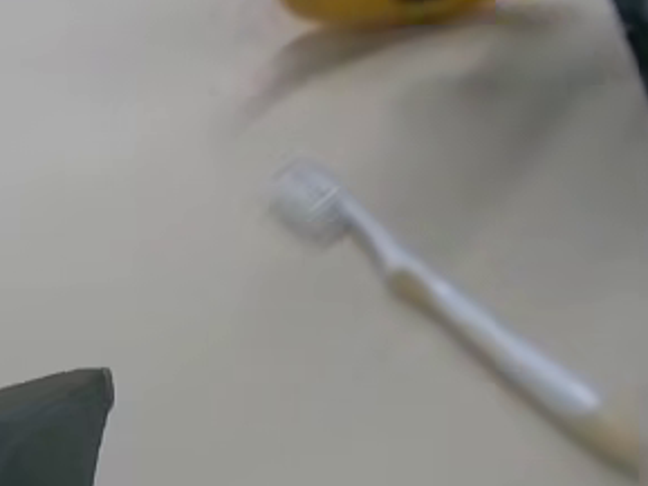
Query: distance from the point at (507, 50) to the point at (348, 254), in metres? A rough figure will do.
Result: 0.18 metres.
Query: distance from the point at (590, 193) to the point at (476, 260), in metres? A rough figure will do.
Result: 0.07 metres.
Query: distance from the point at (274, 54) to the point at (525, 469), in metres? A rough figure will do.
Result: 0.28 metres.
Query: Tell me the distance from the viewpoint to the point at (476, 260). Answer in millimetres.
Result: 342 millimetres.
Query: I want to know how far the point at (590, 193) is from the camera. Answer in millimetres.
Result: 374 millimetres.
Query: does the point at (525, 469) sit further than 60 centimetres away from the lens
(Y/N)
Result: N.
